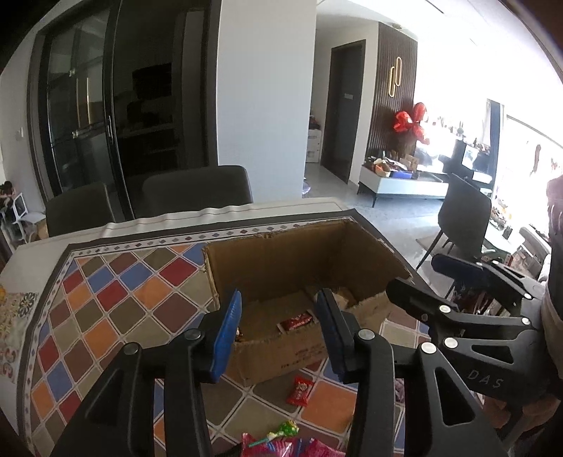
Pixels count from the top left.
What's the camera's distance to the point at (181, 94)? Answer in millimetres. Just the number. 1123
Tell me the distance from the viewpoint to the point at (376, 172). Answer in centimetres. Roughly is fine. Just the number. 213
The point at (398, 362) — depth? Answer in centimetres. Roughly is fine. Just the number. 6
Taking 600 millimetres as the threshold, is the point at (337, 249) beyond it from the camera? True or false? False
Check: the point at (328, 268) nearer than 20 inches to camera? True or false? True
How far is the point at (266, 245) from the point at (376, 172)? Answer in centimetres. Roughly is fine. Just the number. 226
